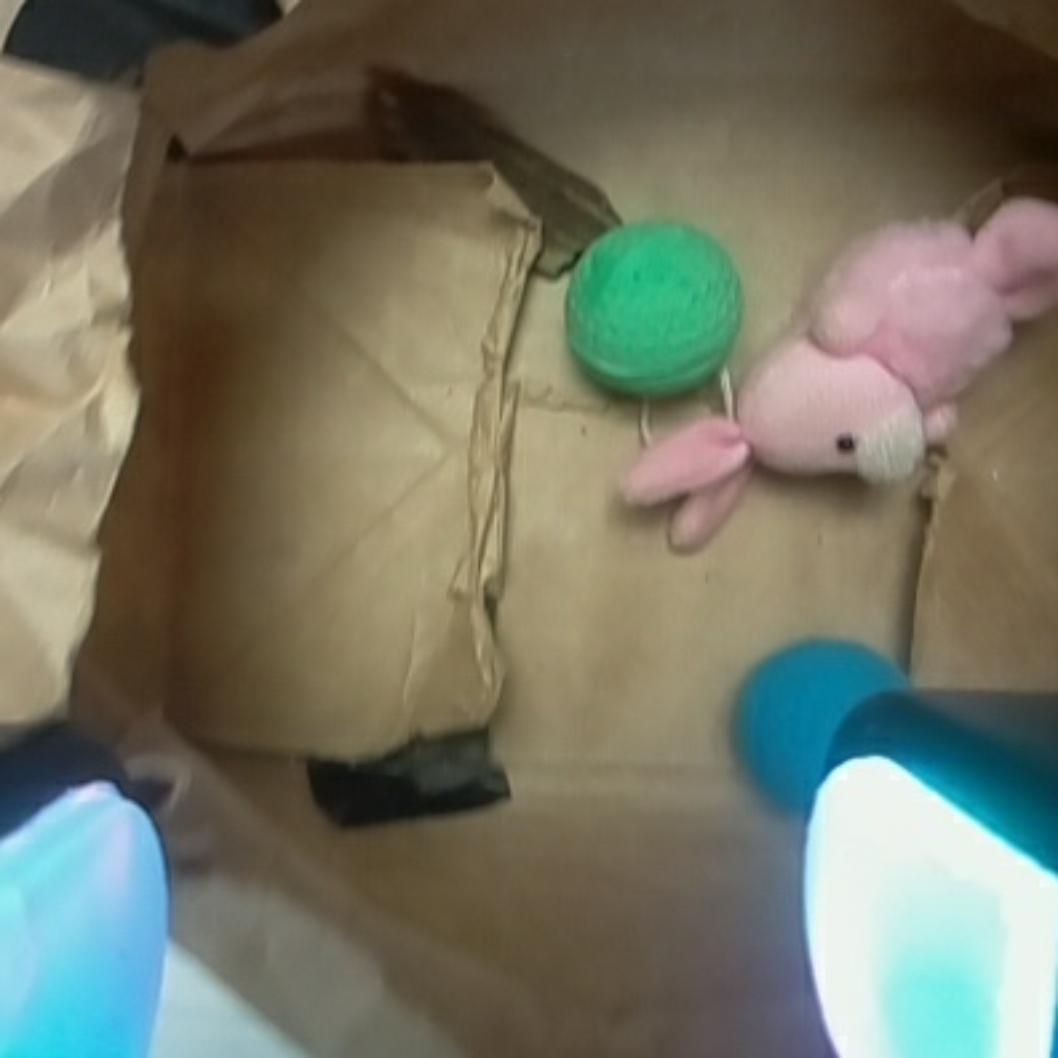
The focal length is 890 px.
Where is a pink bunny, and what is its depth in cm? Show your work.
Position in the image: (915, 311)
Opposite edges: (692, 549), (1040, 201)
Apparent size = sqrt((1040 - 692)^2 + (549 - 201)^2) = 492 px
True size: about 10.5 cm
Depth = focal length * true size / apparent size = 890 * 10.5 / 492 = 19.0 cm
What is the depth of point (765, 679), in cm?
19.9
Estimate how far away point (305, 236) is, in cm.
22.8
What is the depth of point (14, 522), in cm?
12.5
